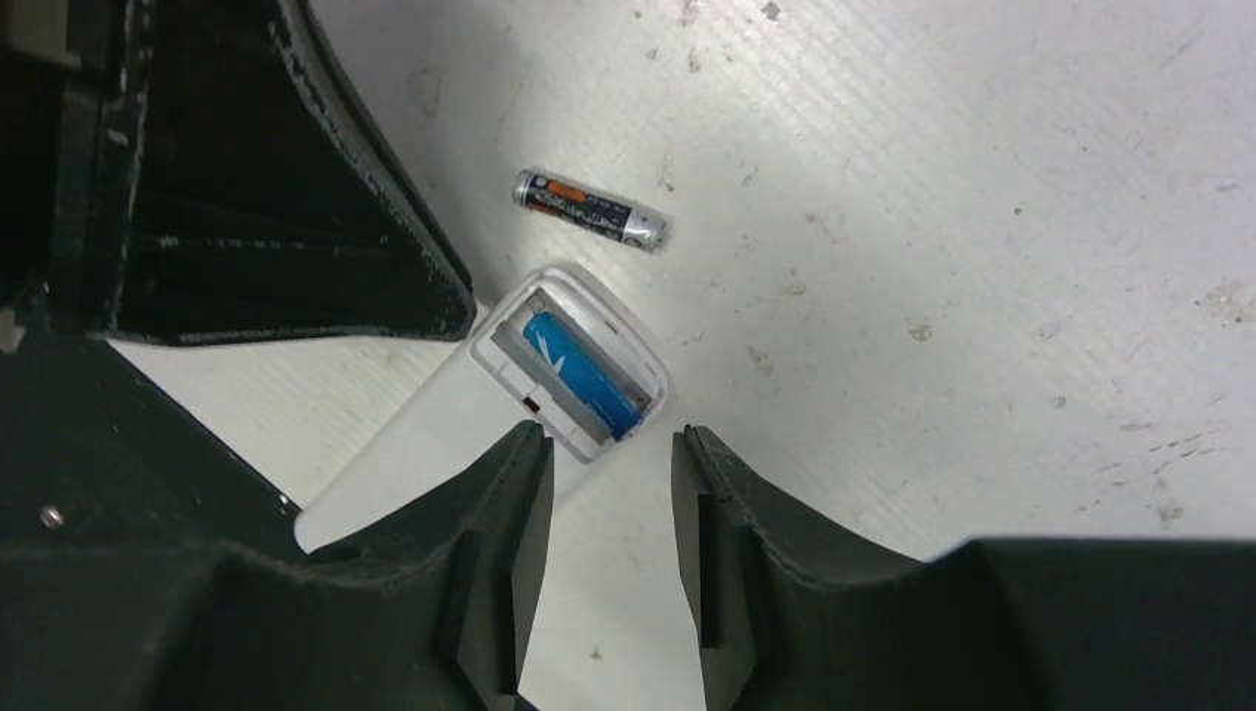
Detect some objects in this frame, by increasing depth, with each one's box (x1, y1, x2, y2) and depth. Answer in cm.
black and silver battery: [514, 170, 668, 252], 17.3 cm
blue battery: [523, 313, 643, 441], 18.0 cm

